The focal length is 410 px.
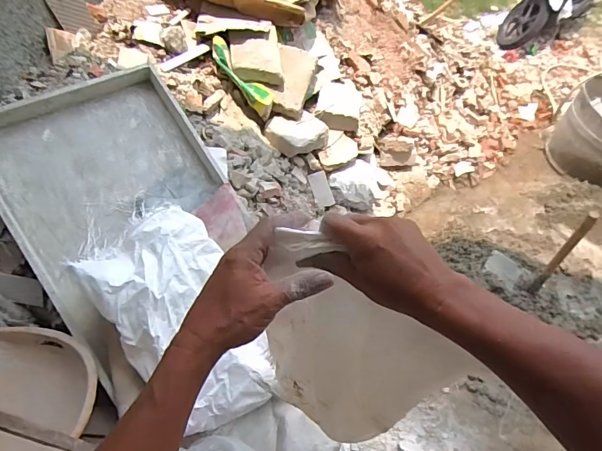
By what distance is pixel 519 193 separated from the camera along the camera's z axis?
230.7 cm

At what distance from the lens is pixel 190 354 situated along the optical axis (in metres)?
0.328

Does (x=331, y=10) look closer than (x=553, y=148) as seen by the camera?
Yes

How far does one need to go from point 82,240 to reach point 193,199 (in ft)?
1.176

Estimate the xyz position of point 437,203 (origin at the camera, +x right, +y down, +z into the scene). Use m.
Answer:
(0.734, -0.118, 2.182)

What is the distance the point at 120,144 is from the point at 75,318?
590 millimetres

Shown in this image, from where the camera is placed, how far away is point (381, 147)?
2.123 metres

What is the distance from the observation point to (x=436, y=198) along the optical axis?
2194mm

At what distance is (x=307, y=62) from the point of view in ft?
5.842

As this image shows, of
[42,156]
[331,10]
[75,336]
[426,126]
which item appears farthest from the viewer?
[426,126]

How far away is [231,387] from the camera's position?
1.106 m

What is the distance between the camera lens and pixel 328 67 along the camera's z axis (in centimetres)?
188.5

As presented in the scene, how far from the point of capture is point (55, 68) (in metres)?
1.511

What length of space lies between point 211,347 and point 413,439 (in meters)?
1.272

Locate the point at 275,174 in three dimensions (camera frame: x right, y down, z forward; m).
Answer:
(-0.106, -0.214, 1.721)

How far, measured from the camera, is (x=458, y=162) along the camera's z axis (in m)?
2.351

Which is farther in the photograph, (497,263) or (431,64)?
(431,64)

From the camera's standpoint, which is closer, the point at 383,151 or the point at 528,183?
the point at 383,151

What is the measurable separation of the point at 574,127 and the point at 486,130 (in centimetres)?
47.3

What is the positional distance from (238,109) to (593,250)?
188.1cm

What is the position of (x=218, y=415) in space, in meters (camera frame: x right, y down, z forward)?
(-0.221, 0.512, 1.112)

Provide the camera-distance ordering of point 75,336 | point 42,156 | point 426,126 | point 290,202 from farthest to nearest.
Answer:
point 426,126
point 290,202
point 42,156
point 75,336

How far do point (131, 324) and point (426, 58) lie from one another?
2197 mm
